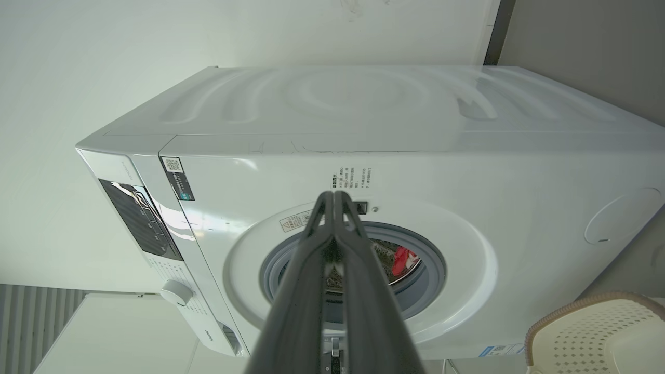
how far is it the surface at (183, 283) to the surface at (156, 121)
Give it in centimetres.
28.7 cm
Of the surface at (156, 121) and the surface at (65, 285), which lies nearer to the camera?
the surface at (156, 121)
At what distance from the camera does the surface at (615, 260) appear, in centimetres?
42.6 cm
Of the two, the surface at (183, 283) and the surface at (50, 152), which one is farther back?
the surface at (50, 152)
